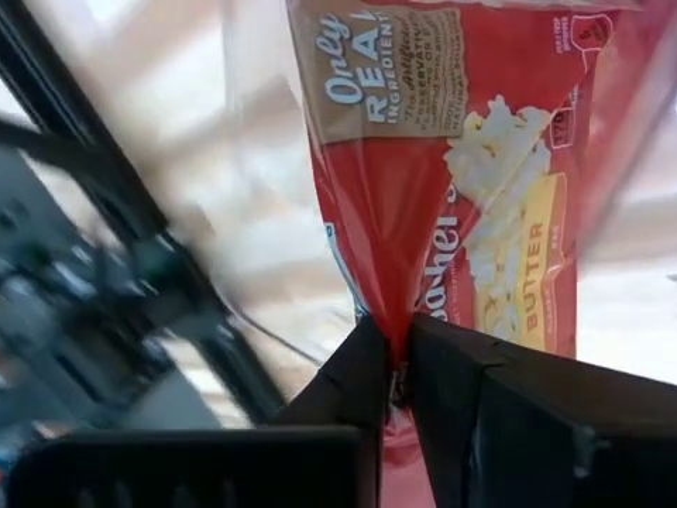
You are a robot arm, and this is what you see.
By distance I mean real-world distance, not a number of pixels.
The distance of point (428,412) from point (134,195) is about 18.9 in.
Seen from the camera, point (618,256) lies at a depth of 8.9 in.
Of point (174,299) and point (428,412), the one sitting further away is point (174,299).
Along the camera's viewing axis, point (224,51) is 12.9 in out.
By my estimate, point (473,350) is 2.9 in from the camera.
